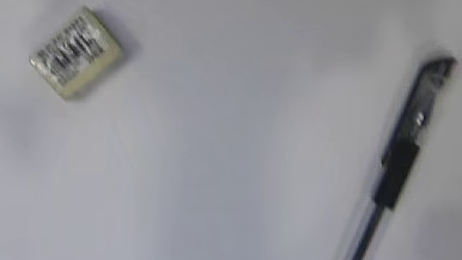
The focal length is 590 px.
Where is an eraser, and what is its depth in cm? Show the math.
Location: (78, 52)
Endpoints: (48, 83), (107, 29)
Apparent span = √((107 - 48)² + (83 - 29)²) = 80 px
True span ≈ 3.2 cm
Distance = focal length · true span / apparent span = 590 · 3.2 / 80 = 23.6 cm
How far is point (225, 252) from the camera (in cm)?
26.7
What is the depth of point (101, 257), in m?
0.27
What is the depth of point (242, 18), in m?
0.25
